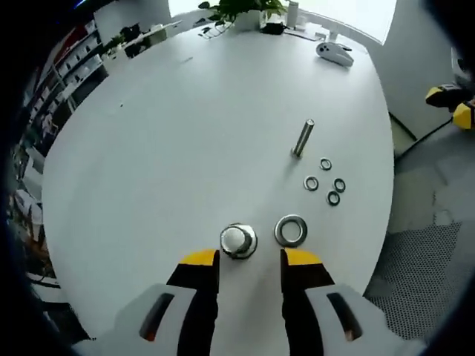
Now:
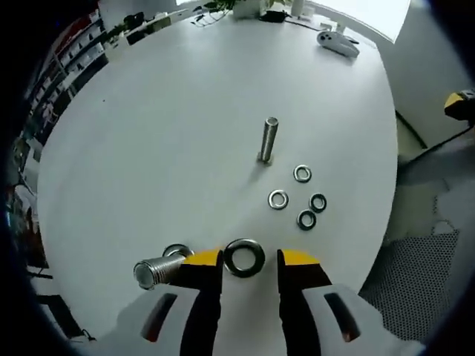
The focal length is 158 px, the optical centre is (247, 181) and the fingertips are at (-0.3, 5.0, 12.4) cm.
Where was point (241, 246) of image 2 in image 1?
[288, 221]
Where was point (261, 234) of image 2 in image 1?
[302, 210]
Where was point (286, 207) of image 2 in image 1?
[317, 188]
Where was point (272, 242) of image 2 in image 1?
[311, 216]
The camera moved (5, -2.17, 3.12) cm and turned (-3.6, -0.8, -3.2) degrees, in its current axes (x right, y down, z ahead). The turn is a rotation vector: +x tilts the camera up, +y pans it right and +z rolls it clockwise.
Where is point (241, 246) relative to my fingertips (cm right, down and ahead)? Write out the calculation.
In image 1: (288, 221)
Lens distortion: small
Corrected for the turn = (288, 221) rotated by (3.6, 0.8, 3.2) degrees = (288, 213)
Disparity in x = 288 − 241 = 47 px
Pixels from centre = 288 − 247 = 41 px
Depth = (focal length × move right − pixels from centre × move ahead) / disparity = (158 × 5 − 41 × 3.12) / 47 = (790 − 127.92) / 47 = 662.08 / 47 = 14.1 cm
Right of the camera ≈ -0.6 cm
Down from the camera ≈ 6.2 cm
From the fingertips = (right, down, depth) − fingertips = (-0.6, 6.2, 14.1) − (-0.3, 5.0, 12.4) = (-0.3, 1.2, 1.7) cm
Would closing now pinch that exact spot? no
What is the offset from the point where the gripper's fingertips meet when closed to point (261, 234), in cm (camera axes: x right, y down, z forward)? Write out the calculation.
In image 1: (302, 210)
Lens distortion: too large to triangulate
Depth ≈ 13.7 cm
Right of the camera ≈ 1.3 cm
Down from the camera ≈ 4.8 cm
From the fingertips = (right, down, depth) − fingertips = (1.3, 4.8, 13.7) − (-0.3, 5.0, 12.4) = (1.6, -0.2, 1.3) cm
Would closing now pinch that exact spot? maybe
